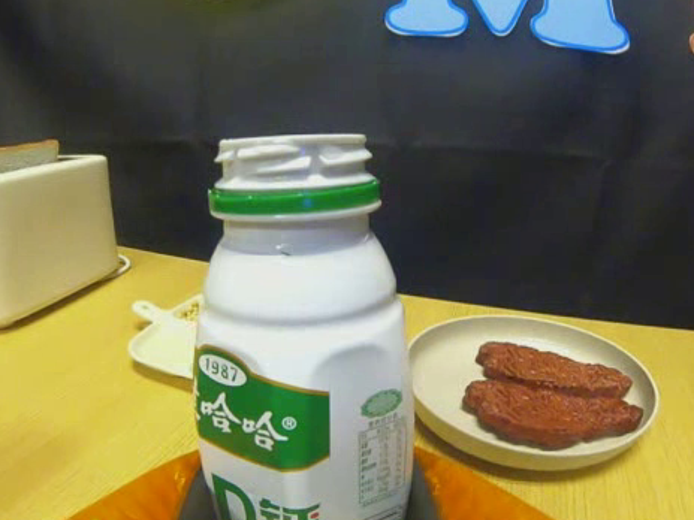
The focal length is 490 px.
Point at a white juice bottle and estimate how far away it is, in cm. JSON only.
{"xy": [301, 368], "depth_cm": 9.9}
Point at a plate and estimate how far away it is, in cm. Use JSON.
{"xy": [447, 368], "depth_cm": 39.8}
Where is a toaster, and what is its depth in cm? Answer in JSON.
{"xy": [15, 226], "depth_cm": 48.0}
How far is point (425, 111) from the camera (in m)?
0.665
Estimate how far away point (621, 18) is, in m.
0.523
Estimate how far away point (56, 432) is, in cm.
32.0
